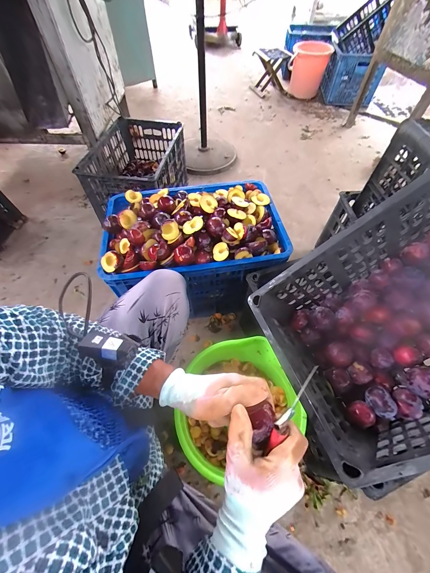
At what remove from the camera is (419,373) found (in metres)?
0.477

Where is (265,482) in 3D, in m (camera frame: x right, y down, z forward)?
(0.053, 0.206, 0.243)

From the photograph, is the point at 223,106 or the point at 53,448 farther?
the point at 223,106

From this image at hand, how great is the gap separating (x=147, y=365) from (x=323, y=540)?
649mm

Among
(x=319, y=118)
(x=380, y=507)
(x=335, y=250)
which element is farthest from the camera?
(x=319, y=118)

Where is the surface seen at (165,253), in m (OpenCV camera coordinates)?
(-0.133, -0.090, 0.628)

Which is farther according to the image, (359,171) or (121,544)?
(359,171)

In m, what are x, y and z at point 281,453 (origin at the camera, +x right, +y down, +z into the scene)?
(0.073, 0.182, 0.253)

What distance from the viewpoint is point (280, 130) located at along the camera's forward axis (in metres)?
1.648

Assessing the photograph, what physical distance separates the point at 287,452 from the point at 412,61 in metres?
1.738

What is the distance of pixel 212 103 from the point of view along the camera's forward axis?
181.7 centimetres

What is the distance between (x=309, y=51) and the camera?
1.642 meters

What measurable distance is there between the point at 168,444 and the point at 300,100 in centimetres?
238.7

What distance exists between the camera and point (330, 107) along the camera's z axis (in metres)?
1.732

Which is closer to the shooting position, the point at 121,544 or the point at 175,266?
the point at 121,544

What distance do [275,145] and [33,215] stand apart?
1443 mm

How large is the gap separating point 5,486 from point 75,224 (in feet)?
3.789

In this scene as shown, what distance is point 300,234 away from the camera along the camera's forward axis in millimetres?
1147

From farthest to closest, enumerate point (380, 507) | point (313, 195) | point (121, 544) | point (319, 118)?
point (319, 118), point (313, 195), point (380, 507), point (121, 544)

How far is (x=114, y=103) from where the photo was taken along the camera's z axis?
3.503ft

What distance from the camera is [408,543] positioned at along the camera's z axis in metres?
0.553

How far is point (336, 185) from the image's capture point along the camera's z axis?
4.219 feet

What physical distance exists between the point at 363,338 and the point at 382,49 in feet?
5.367
